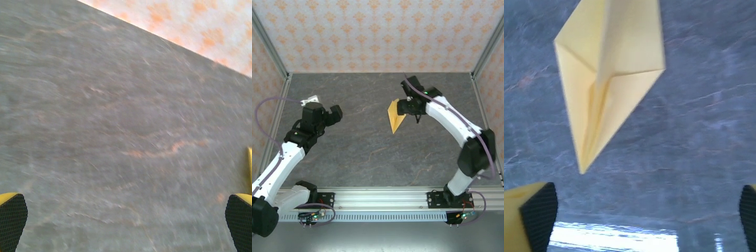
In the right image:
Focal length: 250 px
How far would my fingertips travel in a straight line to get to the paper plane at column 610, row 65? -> I'd put it at 17.9 cm.
